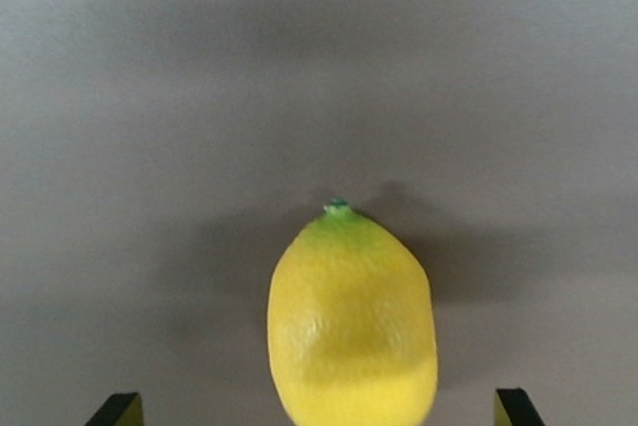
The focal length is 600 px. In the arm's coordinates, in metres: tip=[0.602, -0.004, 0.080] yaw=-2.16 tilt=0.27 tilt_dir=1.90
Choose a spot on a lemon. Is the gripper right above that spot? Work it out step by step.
Lemon: pixel (352, 331)
Where the gripper would land: (341, 336)
Gap right in the picture ≈ 0.003 m
Gap up in the picture ≈ 0.001 m
Picture right, in the arm's axes = (cos(yaw), sin(yaw)) = (cos(-2.16), sin(-2.16)) = (-0.556, -0.831)
Picture up, in the arm's axes = (-sin(yaw), cos(yaw)) = (0.831, -0.556)
Move = gap right × picture right + gap up × picture up = 0.003 × (-0.556, -0.831) + 0.001 × (0.831, -0.556) = (-0.001, -0.003) m
Goal = tip + move = (0.602, -0.004) + (-0.001, -0.003) = (0.601, -0.007) m
Distance to move = √((-0.001)² + (-0.003)²) = 0.003 m
Lined up (within 0.02 m)? 0.003 < 0.02, so yes
